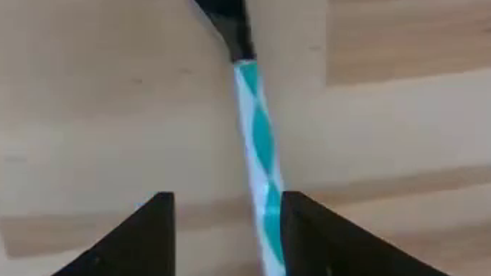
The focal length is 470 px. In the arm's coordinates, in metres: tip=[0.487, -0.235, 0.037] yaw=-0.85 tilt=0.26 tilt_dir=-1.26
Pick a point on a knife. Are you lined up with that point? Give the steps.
Knife: at (253, 143)
Where the gripper would land: (194, 139)
Error right in the image ≈ 0.018 m
Error up in the image ≈ -0.001 m
Image right, in the arm's axes = (cos(yaw), sin(yaw)) = (cos(-0.85), sin(-0.85)) = (0.660, -0.751)
Image up, in the arm's axes = (-sin(yaw), cos(yaw)) = (0.751, 0.660)
Move = error right · image right + error up · image up = 0.018 · (0.660, -0.751) + (-0.001) · (0.751, 0.660) = (0.011, -0.014) m
Target = tip + move = (0.487, -0.235) + (0.011, -0.014) = (0.498, -0.249) m
Length of the move = √(0.011² + (-0.014)²) = 0.018 m
Lined up (within 0.02 m)? 0.018 < 0.02, so yes
